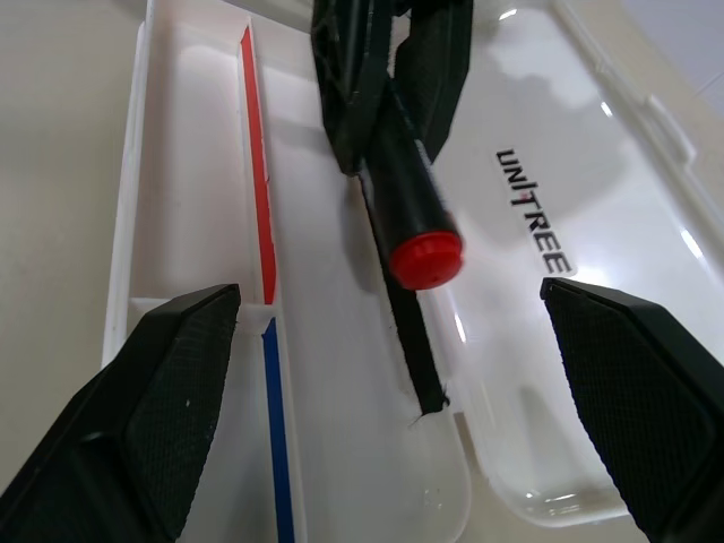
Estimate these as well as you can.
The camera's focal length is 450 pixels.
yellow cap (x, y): no yellow cap in this image
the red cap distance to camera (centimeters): 9.8
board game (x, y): board game not found
